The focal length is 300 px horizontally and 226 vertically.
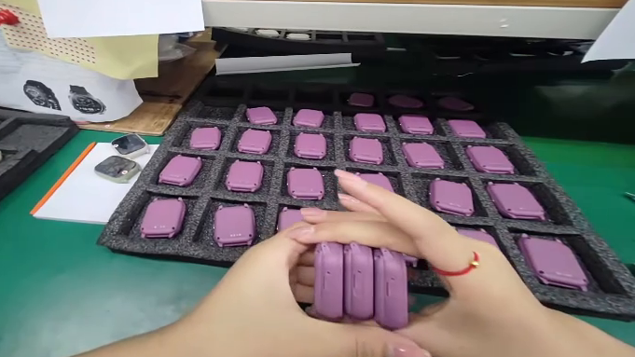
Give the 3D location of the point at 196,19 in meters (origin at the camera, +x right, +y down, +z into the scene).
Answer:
(-0.101, -0.180, 0.212)

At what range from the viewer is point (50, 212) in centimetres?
28.9

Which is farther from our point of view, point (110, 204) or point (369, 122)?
point (369, 122)

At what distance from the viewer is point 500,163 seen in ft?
1.267

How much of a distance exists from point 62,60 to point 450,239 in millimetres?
412

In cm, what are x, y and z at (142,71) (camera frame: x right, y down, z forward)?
(-18.5, -15.0, 26.8)

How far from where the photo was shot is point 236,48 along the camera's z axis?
559mm

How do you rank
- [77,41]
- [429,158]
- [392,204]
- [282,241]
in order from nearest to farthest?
[392,204] → [282,241] → [77,41] → [429,158]

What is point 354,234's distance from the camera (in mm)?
177

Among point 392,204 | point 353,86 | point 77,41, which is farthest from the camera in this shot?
point 353,86

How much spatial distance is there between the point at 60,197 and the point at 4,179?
73 mm

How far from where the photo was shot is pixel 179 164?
1.056 feet

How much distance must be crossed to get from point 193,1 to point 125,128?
0.869 feet

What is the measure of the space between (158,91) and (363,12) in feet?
1.190

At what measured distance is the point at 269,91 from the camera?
1.440 ft

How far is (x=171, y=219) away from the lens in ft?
0.918

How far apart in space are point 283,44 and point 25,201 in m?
0.549

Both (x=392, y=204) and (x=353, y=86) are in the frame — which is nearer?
(x=392, y=204)

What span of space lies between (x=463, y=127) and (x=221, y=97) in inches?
13.30

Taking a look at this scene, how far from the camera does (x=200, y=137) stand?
356 mm

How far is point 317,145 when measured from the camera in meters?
0.372

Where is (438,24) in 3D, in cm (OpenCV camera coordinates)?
(10.1, -17.1, 24.2)
